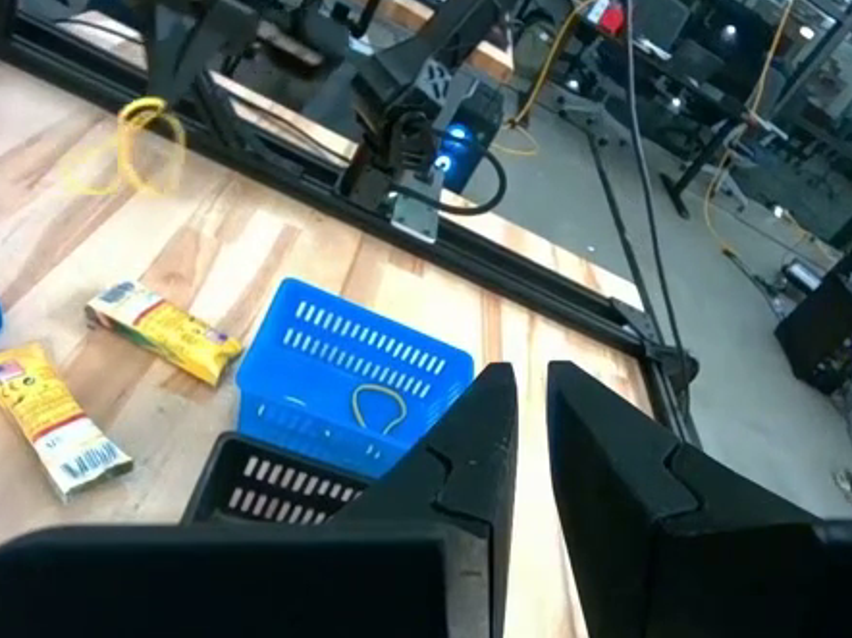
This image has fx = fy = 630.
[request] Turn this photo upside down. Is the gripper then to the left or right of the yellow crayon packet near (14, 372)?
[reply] left
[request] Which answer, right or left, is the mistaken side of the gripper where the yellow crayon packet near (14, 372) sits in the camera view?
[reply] right
